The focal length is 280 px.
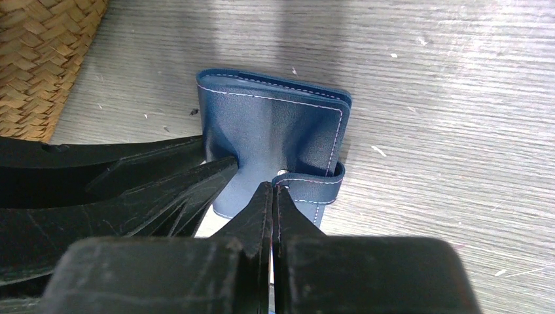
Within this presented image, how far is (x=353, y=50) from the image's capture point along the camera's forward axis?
12.4 centimetres

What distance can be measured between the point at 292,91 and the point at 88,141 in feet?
0.569

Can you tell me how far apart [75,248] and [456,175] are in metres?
0.165

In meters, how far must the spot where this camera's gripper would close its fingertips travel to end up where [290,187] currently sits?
0.013

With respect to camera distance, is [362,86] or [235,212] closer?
[362,86]

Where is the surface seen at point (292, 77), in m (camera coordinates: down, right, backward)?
(-0.040, 0.006, -0.139)

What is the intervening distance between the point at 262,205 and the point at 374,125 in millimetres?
75

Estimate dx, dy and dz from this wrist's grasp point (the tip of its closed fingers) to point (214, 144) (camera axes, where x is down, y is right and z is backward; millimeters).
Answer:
(-25, -34, -11)

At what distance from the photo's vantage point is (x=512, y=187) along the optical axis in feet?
0.473

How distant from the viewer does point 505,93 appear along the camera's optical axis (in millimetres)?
119

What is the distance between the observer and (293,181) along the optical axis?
0.155 m

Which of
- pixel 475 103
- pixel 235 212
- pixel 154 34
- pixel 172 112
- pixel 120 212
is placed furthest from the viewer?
pixel 235 212

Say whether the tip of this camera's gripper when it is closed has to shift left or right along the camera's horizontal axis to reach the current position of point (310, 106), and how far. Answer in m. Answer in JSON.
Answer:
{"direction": "right", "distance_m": 0.018}

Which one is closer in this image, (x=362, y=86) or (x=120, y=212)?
(x=120, y=212)

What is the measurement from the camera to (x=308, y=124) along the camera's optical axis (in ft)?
0.452

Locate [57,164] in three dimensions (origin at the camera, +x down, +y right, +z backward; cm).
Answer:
(0.2, -8.4, -10.7)

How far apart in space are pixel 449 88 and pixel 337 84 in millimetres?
49

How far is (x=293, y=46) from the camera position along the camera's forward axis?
13.0cm

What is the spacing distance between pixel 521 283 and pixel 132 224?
0.236m

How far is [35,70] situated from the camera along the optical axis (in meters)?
0.129

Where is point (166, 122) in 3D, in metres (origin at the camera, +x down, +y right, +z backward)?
(-0.023, -0.072, -0.180)

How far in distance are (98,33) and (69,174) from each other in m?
0.088

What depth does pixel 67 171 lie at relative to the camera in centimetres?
10.9

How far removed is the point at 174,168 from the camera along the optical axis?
15.6 centimetres

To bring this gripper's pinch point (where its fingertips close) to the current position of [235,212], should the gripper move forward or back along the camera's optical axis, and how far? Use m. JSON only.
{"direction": "forward", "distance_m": 0.047}

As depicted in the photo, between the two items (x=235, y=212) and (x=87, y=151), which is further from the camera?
(x=235, y=212)

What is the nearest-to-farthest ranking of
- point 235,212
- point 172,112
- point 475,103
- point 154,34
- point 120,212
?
1. point 120,212
2. point 475,103
3. point 154,34
4. point 172,112
5. point 235,212
